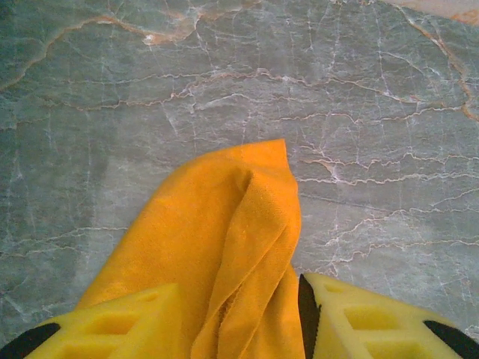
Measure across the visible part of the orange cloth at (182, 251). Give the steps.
Physical size ≈ 8.3 cm
Opposite edges: (113, 253), (294, 249)
Apparent size = √((294 - 113)² + (253 - 249)²) = 181 px
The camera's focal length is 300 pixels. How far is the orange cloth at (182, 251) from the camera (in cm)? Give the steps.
Depth = focal length × physical size / apparent size = 300 × 8.3 / 181 = 13.8 cm
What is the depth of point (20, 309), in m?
0.133
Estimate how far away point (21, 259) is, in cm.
13.5
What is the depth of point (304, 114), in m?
0.152
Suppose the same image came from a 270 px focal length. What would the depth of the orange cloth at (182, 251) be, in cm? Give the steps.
Depth = focal length × physical size / apparent size = 270 × 8.3 / 181 = 12.4 cm
